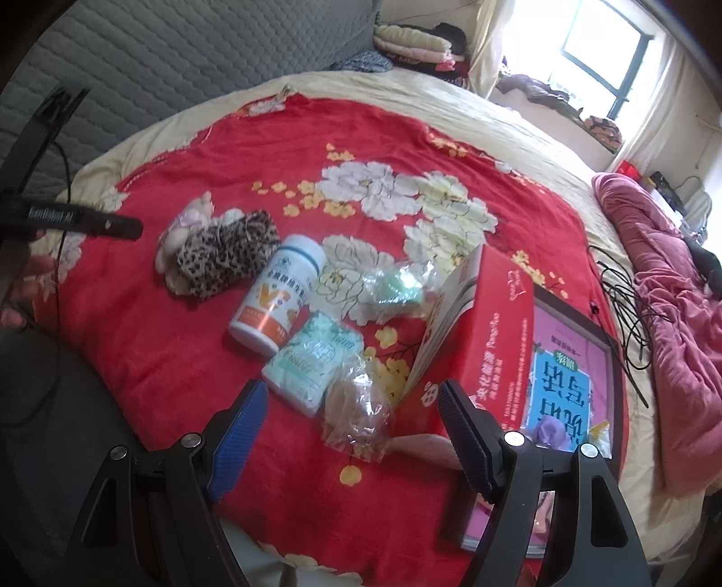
<question>Which is farther from the spot the photo was taken from, point (x=299, y=533) or point (x=136, y=353)?</question>
<answer>point (x=136, y=353)</answer>
<question>Which lies at a shorter distance from the camera: point (x=222, y=158) or point (x=539, y=437)?</question>
<answer>point (x=539, y=437)</answer>
<question>How long would a straight line from point (x=299, y=533) to point (x=366, y=139) be (m)?</question>
<answer>0.609 meters</answer>
<question>How far back from the lens is point (x=366, y=139) (m)?</question>
<answer>0.485 meters</answer>
<question>Determine whether point (x=558, y=380) or point (x=327, y=472) is closer to the camera.</question>
<answer>point (x=327, y=472)</answer>
<question>how far away is point (x=327, y=472) from point (x=136, y=353)
Use m.</question>
<answer>0.204 meters</answer>
